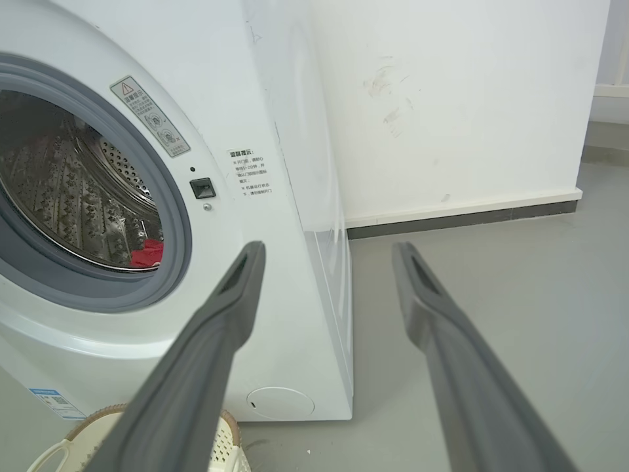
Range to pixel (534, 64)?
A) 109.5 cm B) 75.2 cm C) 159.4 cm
B
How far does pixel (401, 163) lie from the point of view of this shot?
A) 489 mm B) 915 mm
B
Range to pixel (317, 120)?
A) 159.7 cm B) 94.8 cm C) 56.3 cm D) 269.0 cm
C
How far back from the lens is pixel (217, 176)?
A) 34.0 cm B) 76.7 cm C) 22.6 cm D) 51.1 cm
A
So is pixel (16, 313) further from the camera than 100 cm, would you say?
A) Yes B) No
B
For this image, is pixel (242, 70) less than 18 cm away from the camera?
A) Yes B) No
B
